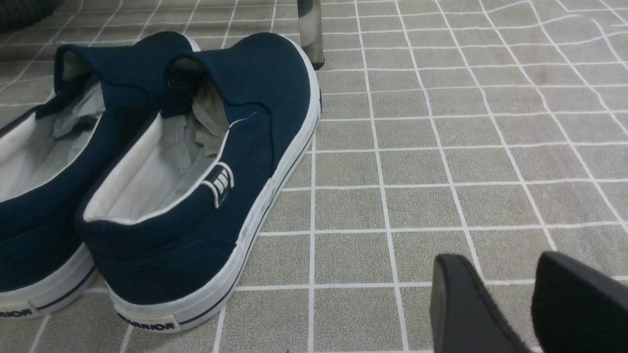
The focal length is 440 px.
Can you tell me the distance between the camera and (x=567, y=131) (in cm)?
34.8

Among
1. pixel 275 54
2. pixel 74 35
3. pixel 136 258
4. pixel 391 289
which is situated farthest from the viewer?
pixel 74 35

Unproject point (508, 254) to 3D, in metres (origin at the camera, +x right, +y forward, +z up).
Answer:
(0.110, 0.265, -0.042)

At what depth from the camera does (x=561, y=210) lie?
288mm

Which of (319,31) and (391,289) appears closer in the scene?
(391,289)

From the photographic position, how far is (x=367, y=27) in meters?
0.506

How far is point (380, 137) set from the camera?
1.170 feet

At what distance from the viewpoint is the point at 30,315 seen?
250 millimetres

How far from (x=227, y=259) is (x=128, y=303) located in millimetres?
52

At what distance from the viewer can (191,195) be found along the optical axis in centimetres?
21.0

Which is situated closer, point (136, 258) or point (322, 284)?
point (136, 258)

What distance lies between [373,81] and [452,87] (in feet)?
0.236

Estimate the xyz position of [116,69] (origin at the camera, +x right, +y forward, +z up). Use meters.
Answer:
(-0.128, 0.277, 0.071)

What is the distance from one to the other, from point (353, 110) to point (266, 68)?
0.111 meters

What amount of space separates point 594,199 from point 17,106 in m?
0.523

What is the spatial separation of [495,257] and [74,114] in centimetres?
28.8

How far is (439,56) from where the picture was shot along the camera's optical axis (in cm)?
44.5

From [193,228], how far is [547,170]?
0.804 feet

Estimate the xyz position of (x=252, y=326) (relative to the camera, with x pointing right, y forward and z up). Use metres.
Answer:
(-0.038, 0.242, -0.077)

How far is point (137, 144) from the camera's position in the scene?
0.838 ft

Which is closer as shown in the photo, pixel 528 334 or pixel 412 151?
pixel 528 334

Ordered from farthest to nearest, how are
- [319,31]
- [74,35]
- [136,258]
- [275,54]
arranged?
1. [74,35]
2. [319,31]
3. [275,54]
4. [136,258]

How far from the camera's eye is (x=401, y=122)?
1.209 feet
